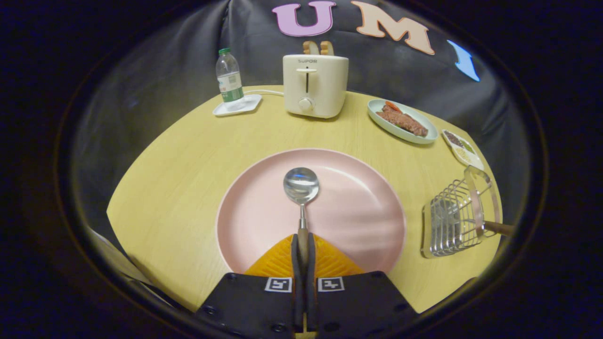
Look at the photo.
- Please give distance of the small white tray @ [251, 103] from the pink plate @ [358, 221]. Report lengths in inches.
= 17.4
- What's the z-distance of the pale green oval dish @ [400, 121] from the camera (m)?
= 0.272
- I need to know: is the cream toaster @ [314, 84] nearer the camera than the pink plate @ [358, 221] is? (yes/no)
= No.
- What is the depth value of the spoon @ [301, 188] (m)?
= 0.189
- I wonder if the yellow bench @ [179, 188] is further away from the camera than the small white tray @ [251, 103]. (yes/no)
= No.
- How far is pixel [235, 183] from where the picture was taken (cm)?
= 17.1
